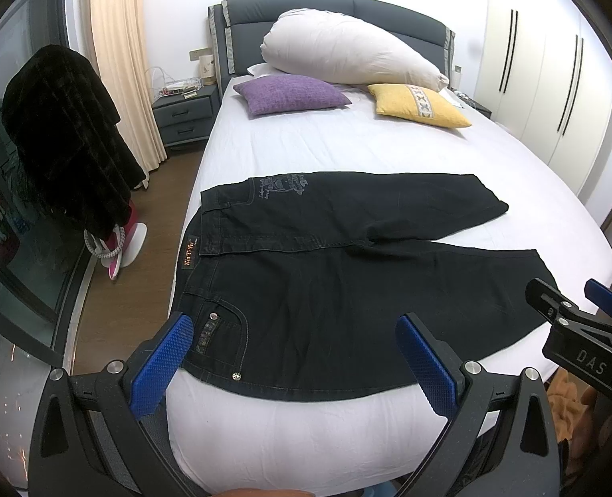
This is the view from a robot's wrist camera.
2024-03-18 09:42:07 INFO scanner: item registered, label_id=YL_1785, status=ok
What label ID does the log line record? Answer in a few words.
YL_1785
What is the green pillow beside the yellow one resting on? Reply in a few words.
That pillow is purple; it's on the bed.
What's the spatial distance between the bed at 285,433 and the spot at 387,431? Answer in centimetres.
12.8 cm.
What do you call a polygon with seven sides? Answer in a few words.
A heptagon
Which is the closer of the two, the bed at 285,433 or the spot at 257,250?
The bed at 285,433.
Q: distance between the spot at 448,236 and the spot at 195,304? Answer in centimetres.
50.7 cm.
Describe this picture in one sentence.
A pair of dark trousers lies on a white-sheeted bed with pillows at its head, with black gripper jaws with blue pads in the foreground.
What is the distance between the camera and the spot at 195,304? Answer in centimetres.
33.4 cm.
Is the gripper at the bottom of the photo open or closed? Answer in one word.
Open
